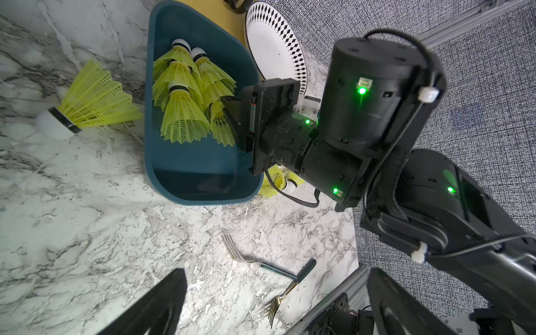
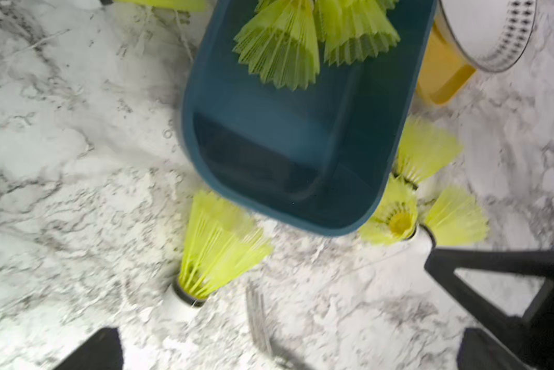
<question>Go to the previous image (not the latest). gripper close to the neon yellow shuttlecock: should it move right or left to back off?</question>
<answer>Right.</answer>
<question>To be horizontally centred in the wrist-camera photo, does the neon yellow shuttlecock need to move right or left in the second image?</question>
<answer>Left.</answer>
